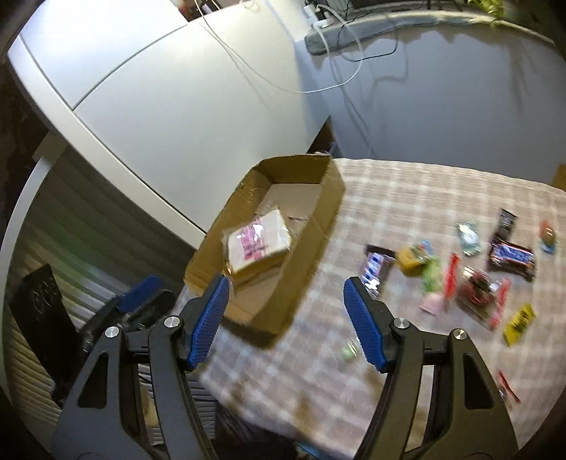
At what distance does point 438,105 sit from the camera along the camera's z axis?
483 mm

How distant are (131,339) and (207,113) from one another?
1.488 ft

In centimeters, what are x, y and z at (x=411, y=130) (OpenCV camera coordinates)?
(44.9, -32.9, 62.3)

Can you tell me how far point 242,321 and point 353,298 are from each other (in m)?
0.164

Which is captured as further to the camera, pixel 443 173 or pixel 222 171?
pixel 222 171

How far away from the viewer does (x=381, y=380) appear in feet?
0.545

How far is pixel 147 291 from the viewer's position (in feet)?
0.624

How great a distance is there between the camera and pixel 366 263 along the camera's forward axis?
0.787 feet

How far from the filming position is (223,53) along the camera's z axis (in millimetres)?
385

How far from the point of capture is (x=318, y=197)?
0.887ft

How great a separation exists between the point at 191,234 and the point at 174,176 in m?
0.121

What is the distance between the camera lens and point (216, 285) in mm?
101

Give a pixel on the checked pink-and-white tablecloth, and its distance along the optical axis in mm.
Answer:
(407, 198), 275 mm

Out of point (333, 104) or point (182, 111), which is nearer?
point (182, 111)

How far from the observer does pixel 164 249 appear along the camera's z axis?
0.501 metres

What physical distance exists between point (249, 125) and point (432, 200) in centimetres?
43.4

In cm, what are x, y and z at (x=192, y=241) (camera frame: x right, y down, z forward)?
(-18.9, 3.7, 42.2)
